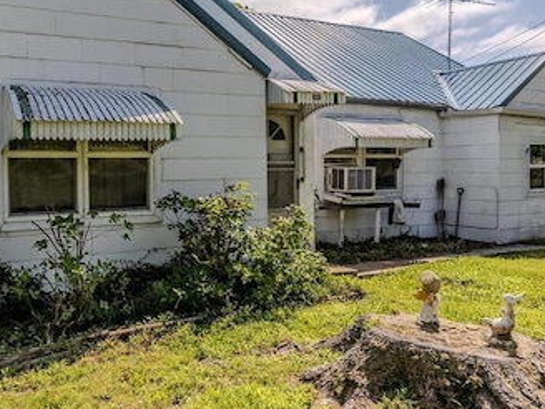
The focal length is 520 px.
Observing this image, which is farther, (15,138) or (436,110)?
(436,110)

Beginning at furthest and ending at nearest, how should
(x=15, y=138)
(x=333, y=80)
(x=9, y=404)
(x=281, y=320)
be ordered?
1. (x=333, y=80)
2. (x=281, y=320)
3. (x=15, y=138)
4. (x=9, y=404)

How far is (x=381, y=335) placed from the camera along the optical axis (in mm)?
4660

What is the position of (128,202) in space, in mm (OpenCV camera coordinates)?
(-2089, -33, 7275)

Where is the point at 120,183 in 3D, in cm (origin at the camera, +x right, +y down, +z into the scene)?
(-219, -30, 718)

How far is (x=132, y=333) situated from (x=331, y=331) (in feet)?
7.52

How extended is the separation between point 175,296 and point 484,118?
33.1 feet

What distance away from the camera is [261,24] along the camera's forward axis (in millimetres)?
13787

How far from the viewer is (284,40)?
13.7 metres

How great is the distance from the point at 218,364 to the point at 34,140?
143 inches

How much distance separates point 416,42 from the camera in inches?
708

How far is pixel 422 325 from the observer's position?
5.15 metres

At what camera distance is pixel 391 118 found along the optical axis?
13220 millimetres

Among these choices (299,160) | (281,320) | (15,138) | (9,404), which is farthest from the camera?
(299,160)

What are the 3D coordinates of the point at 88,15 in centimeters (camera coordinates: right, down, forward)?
(-255, -263, 675)

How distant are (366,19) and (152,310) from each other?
1512 centimetres

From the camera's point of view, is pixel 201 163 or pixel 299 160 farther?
pixel 299 160

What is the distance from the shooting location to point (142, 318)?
6.46 meters

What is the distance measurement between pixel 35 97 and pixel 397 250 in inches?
335

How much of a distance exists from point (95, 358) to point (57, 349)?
18.3 inches

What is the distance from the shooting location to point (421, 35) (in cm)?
1872

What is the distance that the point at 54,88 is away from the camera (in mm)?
6415

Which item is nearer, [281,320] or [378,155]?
[281,320]
